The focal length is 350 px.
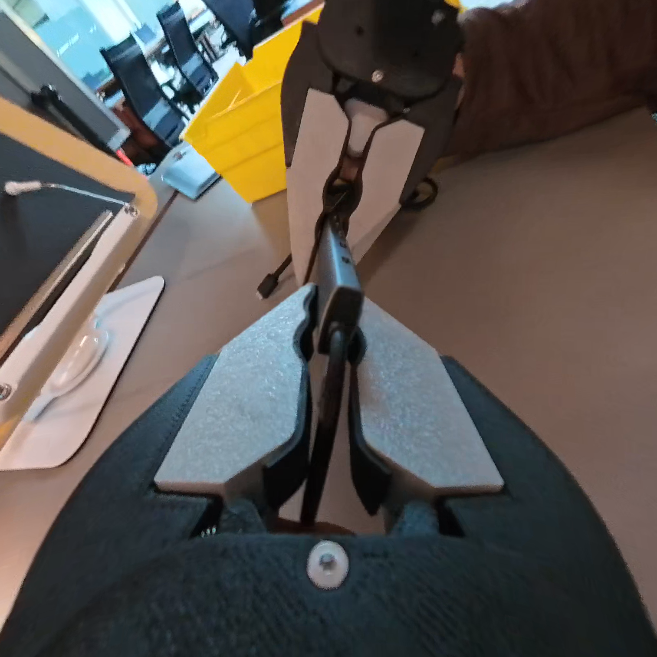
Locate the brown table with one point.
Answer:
[546,310]

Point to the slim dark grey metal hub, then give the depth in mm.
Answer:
(338,265), 120 mm

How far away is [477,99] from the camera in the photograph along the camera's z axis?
246mm

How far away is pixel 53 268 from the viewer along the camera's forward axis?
0.29 metres

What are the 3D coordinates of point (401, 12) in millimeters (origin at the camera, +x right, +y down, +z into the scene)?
(37, -158, 171)

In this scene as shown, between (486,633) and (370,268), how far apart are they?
245 millimetres

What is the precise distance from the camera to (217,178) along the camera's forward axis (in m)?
0.55

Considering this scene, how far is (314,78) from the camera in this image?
0.579ft

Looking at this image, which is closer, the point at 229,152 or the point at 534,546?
the point at 534,546

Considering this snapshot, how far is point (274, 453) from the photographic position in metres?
0.07

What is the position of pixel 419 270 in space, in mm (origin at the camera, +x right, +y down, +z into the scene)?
(65, -42, 247)

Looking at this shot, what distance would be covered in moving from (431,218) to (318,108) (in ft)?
0.43

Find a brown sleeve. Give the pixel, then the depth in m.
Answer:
(591, 53), 0.225 m

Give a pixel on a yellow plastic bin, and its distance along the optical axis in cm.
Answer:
(244,139), 36.1 cm

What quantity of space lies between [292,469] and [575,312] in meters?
0.18

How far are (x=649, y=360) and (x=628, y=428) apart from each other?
1.33 inches

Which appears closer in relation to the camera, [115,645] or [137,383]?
[115,645]

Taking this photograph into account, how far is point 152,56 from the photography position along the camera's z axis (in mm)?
3252

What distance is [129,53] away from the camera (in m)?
2.23

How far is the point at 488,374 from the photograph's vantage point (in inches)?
7.24

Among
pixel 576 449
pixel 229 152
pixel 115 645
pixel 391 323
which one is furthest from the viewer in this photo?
pixel 229 152
